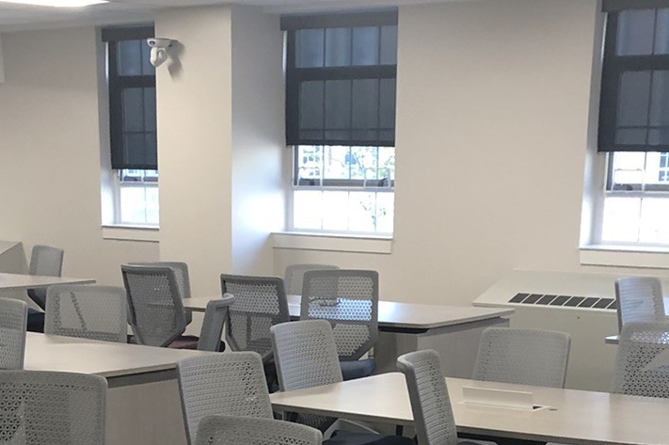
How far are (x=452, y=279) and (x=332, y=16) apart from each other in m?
2.54

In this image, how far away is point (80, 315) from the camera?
6482mm

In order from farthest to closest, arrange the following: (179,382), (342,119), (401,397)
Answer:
(342,119), (401,397), (179,382)

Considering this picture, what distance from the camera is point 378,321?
6.81 m

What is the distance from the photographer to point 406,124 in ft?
31.0

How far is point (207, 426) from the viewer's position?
3.39 m

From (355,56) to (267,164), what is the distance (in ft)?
4.01

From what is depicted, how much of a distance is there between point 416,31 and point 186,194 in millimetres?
2451

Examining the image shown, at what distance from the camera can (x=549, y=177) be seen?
28.8ft

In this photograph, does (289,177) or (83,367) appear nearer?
(83,367)

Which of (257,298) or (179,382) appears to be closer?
(179,382)

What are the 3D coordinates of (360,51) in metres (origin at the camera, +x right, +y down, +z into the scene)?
(0.22, -1.49, 9.94)

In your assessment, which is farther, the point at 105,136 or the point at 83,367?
the point at 105,136

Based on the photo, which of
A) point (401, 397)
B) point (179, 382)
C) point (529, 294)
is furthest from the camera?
point (529, 294)

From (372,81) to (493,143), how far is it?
140 centimetres

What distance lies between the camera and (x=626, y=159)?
29.0 feet

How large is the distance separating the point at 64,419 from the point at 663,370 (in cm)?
266

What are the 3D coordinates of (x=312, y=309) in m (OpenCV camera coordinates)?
(-0.13, 0.52, 6.76)

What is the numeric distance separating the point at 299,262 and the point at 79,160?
2.67 m

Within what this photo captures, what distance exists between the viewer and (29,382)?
3900mm

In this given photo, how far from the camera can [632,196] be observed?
8799 mm

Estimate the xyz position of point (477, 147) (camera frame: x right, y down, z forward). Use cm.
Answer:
(113, -59, 910)

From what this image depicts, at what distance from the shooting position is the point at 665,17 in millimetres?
8482
